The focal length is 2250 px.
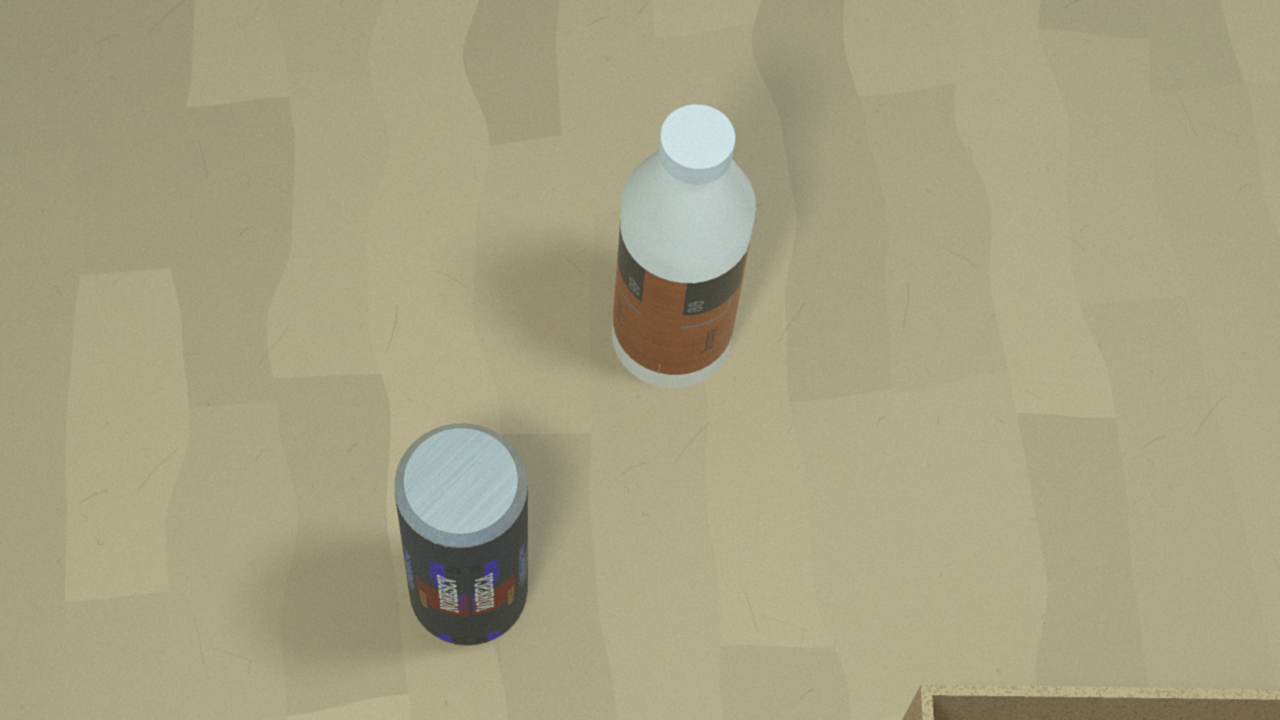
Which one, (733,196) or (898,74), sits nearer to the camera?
(733,196)

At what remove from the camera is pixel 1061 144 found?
1127 millimetres

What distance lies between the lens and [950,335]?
1.08m

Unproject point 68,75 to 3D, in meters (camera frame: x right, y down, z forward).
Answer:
(-0.284, -0.141, 1.118)

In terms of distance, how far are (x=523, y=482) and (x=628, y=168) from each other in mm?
262

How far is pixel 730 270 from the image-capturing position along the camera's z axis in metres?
0.97

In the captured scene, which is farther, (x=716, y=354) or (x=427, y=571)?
(x=716, y=354)

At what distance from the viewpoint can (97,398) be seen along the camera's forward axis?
1.04 m

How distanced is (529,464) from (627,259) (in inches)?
4.81

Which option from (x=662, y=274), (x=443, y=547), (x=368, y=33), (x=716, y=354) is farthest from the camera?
(x=368, y=33)

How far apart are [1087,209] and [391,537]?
1.244 ft

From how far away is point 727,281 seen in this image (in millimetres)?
975

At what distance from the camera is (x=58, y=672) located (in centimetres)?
98.8

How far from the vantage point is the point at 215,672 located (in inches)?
39.02

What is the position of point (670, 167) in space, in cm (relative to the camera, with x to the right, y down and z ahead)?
(1.2, -7.8, 90.8)

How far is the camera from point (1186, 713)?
94.8cm

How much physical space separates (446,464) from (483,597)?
0.251ft
